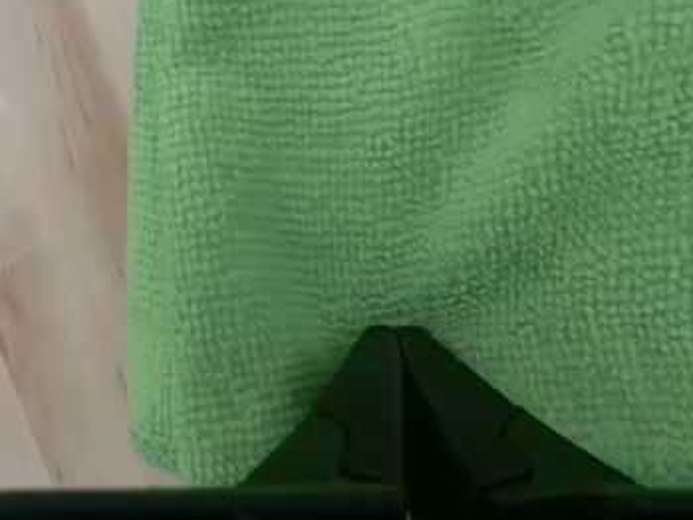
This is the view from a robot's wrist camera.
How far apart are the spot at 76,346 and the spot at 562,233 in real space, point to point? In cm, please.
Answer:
9.9
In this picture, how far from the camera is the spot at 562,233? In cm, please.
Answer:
9.5
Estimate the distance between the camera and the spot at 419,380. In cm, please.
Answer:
8.4
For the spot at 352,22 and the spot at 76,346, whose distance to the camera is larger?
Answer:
spot at 76,346
